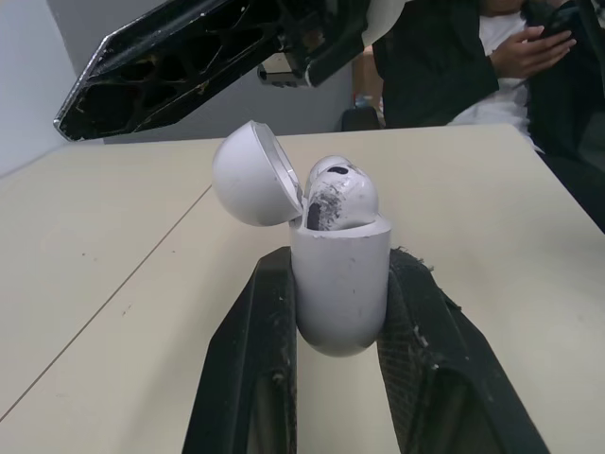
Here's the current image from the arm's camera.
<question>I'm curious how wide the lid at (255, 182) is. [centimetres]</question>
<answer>1.7cm</answer>
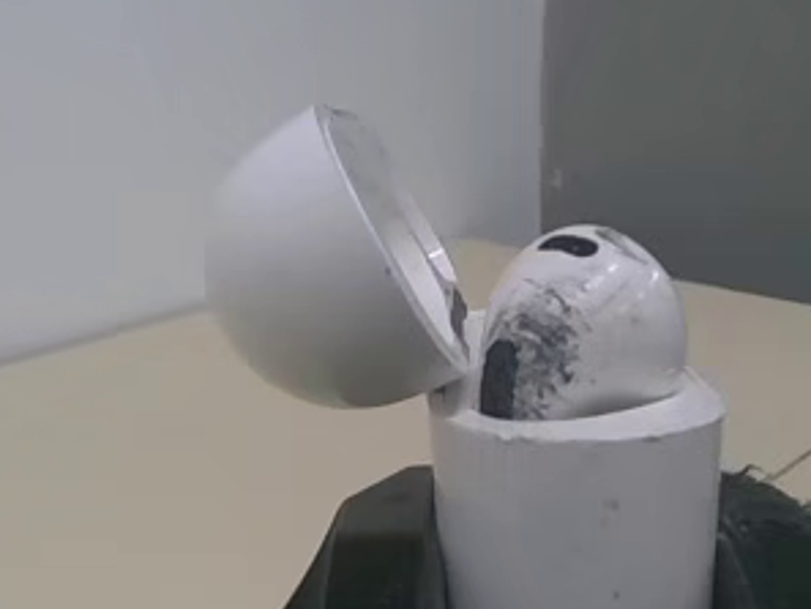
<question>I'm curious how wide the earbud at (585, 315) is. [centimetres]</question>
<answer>1.4cm</answer>
